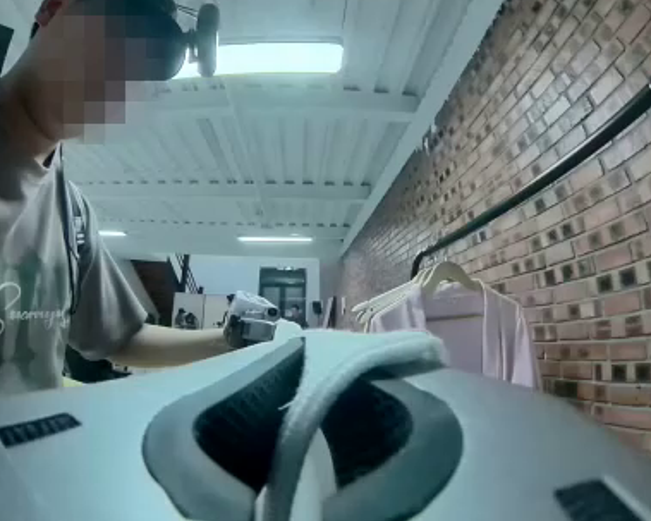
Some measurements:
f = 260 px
the depth at the spot at (251, 136)? -> 2.1 metres
If I'm looking through this camera, how far away is the spot at (194, 196)? -> 3.0 metres
What's the distance from my viewpoint to the spot at (328, 245)? -> 4.5 metres
Camera-to-spot at (177, 131) range? -> 2.0 metres
Estimate depth: the spot at (299, 83). -> 1.6 metres
the spot at (404, 222) further than 1 metre from cam -> Yes
Can you estimate how far the spot at (251, 136) is from the spot at (404, 222)? -> 1.6 metres
Report the depth value at the spot at (265, 148). -> 2.3 metres
